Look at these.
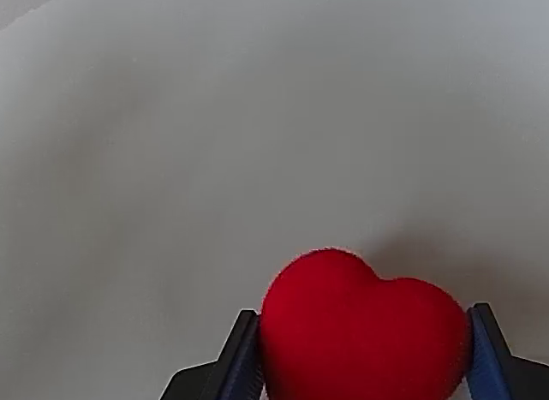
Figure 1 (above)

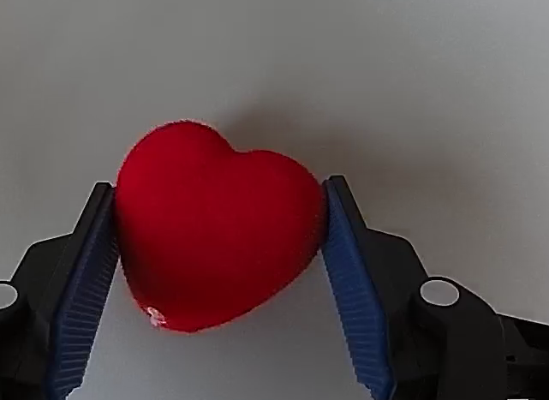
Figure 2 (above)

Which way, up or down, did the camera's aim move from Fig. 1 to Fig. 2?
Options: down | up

down

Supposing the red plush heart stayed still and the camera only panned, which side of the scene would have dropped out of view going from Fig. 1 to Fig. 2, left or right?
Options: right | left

left

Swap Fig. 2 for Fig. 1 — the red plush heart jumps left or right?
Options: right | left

right

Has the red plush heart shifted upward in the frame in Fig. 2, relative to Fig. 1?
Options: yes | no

yes

